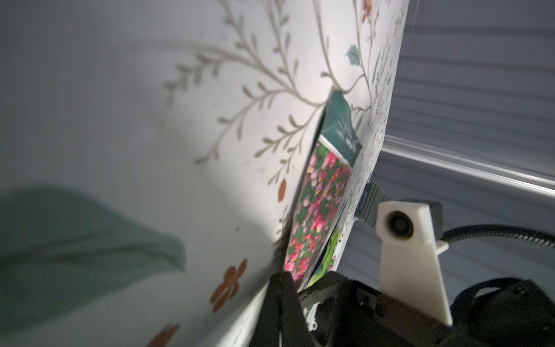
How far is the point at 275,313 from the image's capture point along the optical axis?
2.74 inches

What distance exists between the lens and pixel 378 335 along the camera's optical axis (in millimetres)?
147

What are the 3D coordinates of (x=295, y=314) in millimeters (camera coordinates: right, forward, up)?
(7, 68, -46)

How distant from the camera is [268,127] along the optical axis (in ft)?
0.186

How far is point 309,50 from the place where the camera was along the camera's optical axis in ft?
0.205

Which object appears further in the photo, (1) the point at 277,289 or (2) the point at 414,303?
(2) the point at 414,303

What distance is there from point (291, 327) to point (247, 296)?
1.05 inches

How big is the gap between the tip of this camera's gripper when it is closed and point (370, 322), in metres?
0.111

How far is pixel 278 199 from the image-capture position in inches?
3.09

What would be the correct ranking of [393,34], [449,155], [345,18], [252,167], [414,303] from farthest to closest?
[449,155] → [393,34] → [414,303] → [345,18] → [252,167]

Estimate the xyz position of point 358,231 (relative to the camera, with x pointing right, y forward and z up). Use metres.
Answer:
(0.272, 0.648, -0.180)

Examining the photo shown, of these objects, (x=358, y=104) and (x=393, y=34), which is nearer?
(x=358, y=104)

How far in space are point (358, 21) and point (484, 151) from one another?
62.1 centimetres

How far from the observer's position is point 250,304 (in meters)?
0.088

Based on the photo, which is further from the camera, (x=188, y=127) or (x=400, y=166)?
(x=400, y=166)

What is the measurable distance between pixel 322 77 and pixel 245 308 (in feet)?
0.317

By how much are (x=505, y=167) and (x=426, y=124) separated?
248 millimetres

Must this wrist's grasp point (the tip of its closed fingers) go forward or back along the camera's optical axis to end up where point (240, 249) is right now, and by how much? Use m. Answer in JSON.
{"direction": "back", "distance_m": 0.030}

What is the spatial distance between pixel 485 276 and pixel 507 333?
538mm

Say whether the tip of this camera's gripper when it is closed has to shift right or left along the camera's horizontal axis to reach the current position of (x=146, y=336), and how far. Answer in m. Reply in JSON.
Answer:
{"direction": "left", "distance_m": 0.028}

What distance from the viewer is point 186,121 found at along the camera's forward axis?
0.034 metres

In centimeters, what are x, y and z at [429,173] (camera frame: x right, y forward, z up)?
(46.8, 59.9, 0.1)

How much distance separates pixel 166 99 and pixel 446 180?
2.486ft

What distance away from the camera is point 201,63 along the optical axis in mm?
34

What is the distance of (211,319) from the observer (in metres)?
0.063

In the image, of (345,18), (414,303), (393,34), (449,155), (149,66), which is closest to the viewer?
(149,66)

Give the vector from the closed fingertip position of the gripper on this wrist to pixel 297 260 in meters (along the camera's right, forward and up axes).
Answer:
(0.013, 0.032, -0.003)
